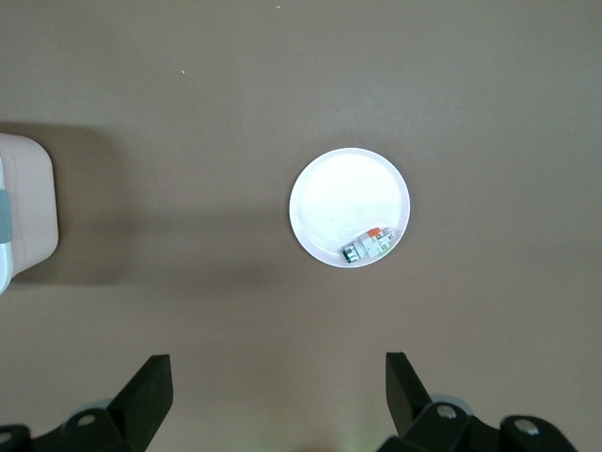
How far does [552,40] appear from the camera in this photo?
52.4 cm

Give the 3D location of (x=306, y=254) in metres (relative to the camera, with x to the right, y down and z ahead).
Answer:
(0.005, 0.044, 0.587)

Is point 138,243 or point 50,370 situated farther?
point 50,370

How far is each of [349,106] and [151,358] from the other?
0.48m

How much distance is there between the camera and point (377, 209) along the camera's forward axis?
1.871 feet

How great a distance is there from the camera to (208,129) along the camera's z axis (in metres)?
0.55

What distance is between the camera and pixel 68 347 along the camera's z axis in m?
0.62

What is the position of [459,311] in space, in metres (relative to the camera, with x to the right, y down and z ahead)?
(0.261, 0.140, 0.604)

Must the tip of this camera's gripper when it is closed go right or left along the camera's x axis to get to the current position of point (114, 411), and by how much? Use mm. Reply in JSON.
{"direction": "left", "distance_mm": 49}

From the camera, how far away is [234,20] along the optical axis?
522 millimetres

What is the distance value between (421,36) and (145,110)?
1.390ft

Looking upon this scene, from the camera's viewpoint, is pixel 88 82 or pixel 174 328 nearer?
pixel 88 82

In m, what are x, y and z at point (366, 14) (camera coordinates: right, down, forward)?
(0.091, -0.306, 0.519)

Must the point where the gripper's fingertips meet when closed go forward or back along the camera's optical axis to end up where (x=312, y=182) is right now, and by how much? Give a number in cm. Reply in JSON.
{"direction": "forward", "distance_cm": 39.8}

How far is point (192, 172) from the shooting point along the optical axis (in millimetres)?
564

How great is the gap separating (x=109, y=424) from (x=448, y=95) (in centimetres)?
57.3

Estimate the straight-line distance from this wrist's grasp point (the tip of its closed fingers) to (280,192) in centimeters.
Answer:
42.2

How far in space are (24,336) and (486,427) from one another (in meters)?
0.75

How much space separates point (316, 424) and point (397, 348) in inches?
7.92

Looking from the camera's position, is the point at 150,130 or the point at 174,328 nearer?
the point at 150,130

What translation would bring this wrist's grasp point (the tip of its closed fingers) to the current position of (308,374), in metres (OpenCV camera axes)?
(0.021, 0.194, 0.464)

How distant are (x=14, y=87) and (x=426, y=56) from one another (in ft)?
2.02

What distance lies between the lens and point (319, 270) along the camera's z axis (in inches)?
23.33

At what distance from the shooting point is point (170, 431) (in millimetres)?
651

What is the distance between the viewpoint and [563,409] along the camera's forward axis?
2.091 ft
